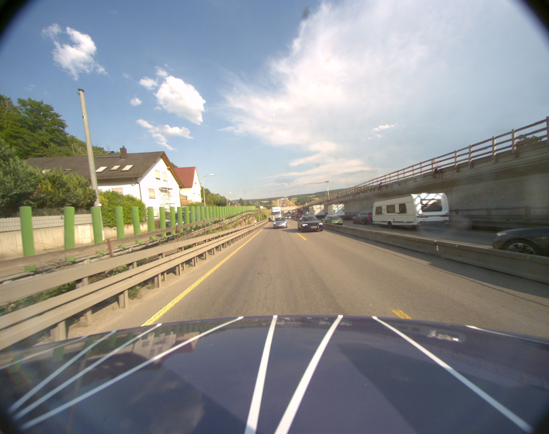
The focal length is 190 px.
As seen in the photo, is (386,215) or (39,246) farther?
(386,215)

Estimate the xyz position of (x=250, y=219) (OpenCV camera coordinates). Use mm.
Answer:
(-3457, -10, 26087)

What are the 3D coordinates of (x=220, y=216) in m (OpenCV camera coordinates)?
(-4.18, -0.24, 14.73)

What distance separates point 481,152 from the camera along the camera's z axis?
1402cm

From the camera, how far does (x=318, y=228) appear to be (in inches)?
698

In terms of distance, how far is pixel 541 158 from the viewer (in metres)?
10.9

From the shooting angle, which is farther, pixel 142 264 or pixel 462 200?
pixel 462 200

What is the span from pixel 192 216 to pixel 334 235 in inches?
381

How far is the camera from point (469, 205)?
16.2 m

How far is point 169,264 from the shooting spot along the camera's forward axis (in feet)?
15.3

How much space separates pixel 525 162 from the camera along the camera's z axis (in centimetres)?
1160

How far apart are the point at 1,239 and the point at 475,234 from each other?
959 inches

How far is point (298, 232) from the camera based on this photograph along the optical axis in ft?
61.2

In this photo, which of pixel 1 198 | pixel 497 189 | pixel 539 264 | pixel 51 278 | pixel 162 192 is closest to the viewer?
pixel 51 278

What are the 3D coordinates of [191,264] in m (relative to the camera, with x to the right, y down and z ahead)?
(-2.77, 1.49, 6.32)

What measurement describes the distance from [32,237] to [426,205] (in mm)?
22504

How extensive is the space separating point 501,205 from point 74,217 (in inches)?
1123

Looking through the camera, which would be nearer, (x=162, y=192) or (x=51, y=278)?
(x=51, y=278)

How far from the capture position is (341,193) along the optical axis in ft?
146

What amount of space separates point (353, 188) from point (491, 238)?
27975 mm

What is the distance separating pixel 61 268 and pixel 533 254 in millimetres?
9721

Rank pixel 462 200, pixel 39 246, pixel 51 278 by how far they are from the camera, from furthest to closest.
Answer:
pixel 462 200
pixel 39 246
pixel 51 278

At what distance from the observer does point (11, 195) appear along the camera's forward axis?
8.31 m
